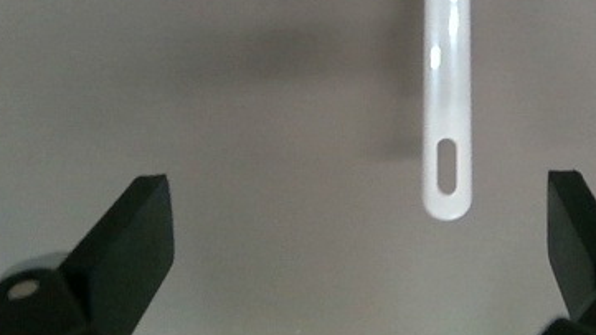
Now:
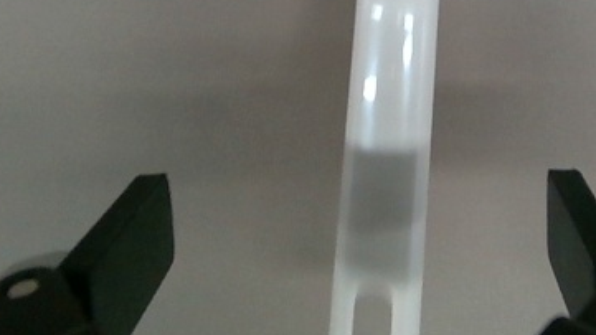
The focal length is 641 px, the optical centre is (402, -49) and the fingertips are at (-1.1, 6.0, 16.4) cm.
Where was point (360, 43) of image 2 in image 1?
[427, 21]
